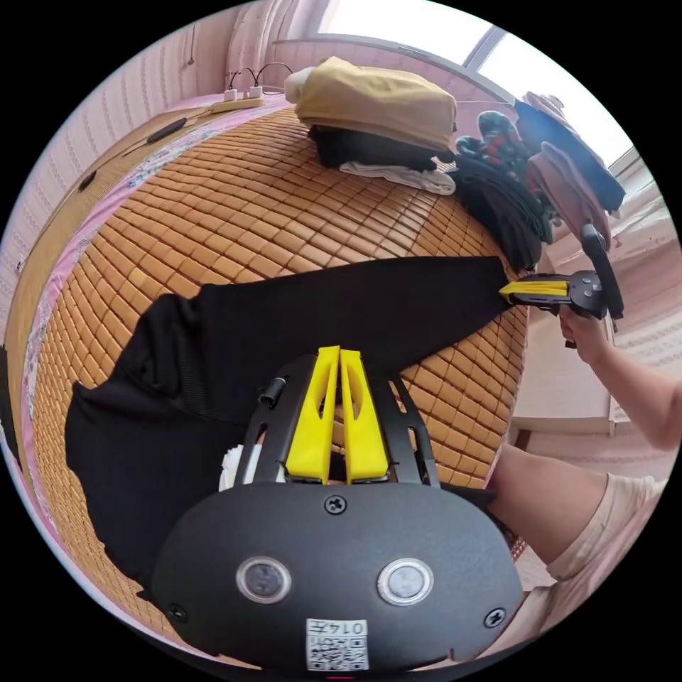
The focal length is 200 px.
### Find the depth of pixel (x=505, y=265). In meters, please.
~0.397 meters

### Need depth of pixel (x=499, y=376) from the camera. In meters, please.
~0.326 meters

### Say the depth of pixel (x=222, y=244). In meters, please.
~0.264 meters

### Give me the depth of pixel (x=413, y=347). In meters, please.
~0.288 meters

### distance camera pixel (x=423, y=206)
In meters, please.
~0.371 meters

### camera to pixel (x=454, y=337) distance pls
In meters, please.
~0.309 meters

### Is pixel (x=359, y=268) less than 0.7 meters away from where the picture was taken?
yes

